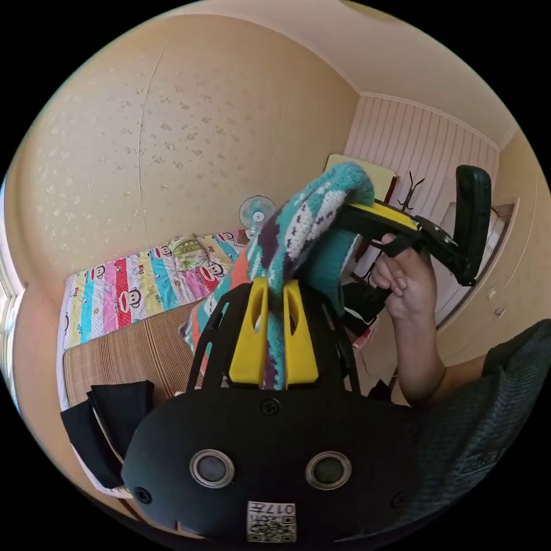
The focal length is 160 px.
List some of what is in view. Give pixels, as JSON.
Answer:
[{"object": "green sweater", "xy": [298, 229]}, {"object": "striped cartoon bedsheet", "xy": [132, 284]}, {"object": "woven mat", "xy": [126, 353]}]

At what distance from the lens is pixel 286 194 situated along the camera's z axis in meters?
2.000
